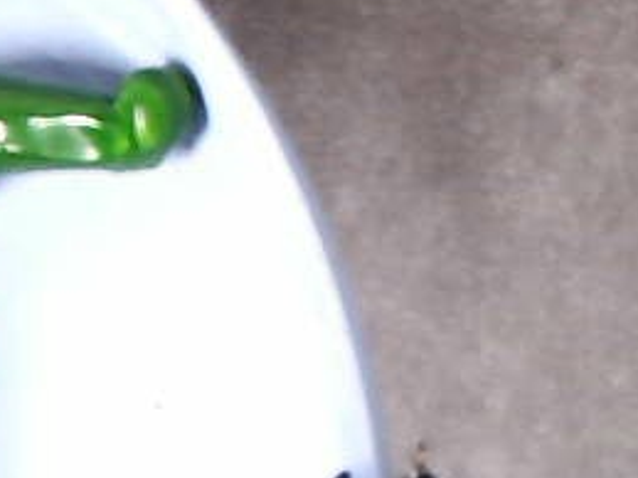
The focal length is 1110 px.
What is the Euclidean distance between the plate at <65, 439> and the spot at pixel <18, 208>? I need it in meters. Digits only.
0.036
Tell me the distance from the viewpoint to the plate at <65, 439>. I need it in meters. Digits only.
0.174
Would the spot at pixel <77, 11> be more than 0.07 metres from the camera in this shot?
yes
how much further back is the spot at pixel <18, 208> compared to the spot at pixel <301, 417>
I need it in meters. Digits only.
0.026
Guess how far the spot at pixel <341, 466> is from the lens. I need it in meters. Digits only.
0.142
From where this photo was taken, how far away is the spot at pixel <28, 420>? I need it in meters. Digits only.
0.177
